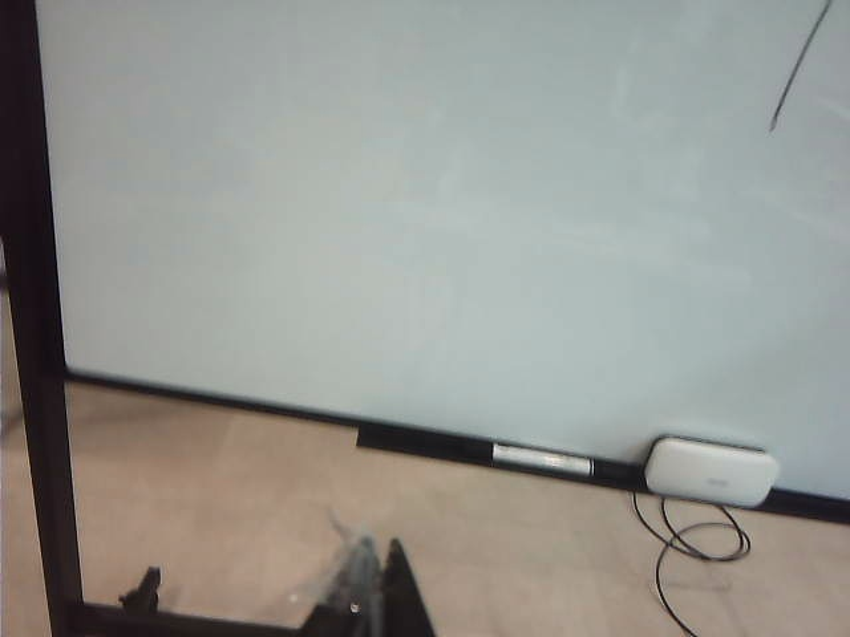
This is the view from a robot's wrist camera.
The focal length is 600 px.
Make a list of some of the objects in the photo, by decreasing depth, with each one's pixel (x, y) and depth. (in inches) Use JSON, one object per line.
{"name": "black cable", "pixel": [676, 542], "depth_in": 60.3}
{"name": "whiteboard", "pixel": [581, 227], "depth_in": 20.7}

